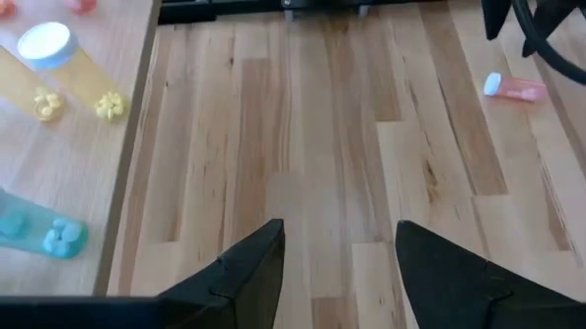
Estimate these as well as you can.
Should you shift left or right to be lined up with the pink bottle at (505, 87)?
Right
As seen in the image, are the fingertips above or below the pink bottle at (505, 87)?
Below
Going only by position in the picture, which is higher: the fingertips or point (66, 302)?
The fingertips
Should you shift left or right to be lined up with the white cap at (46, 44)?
Left
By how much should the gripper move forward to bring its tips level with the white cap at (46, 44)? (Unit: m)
0.08m
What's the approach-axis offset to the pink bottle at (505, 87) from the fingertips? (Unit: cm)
30cm
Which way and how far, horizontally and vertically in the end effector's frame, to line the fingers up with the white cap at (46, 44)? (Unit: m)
0.15m to the left, 0.07m up
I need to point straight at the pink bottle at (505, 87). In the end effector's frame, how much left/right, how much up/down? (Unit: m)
0.21m to the right, 0.03m up
